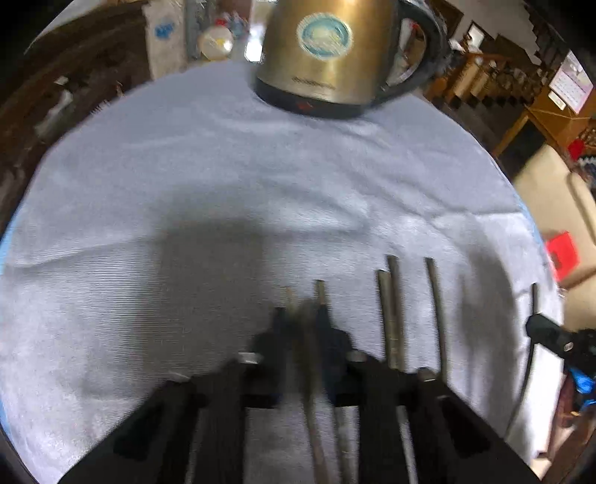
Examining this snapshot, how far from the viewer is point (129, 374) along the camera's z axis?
9.7cm

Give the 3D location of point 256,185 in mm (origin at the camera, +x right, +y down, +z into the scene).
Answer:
(-32, -54, 169)

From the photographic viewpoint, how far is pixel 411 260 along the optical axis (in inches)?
6.50

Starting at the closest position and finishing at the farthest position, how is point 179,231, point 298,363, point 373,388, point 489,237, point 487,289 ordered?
point 373,388
point 298,363
point 179,231
point 487,289
point 489,237

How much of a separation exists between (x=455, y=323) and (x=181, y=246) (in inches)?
8.50

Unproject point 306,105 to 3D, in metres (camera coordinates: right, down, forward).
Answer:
(0.009, -0.162, 0.208)

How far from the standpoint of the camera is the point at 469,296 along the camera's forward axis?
16.3cm

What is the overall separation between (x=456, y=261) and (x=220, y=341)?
0.204 metres

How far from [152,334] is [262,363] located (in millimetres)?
82

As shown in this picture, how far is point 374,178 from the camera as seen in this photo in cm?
19.7

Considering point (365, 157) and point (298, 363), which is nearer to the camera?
point (298, 363)

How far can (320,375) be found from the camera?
12.0cm

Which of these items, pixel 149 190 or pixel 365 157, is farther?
pixel 365 157

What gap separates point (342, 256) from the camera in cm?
15.6

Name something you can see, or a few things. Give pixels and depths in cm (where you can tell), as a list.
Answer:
- brass-coloured electric kettle [328, 56]
- grey cloth [186, 179]: 16.2 cm
- single chopstick [438, 315]: 14.9 cm

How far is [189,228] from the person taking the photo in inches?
5.70

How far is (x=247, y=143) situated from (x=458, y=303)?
23.6 centimetres

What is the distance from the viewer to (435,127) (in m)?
0.300
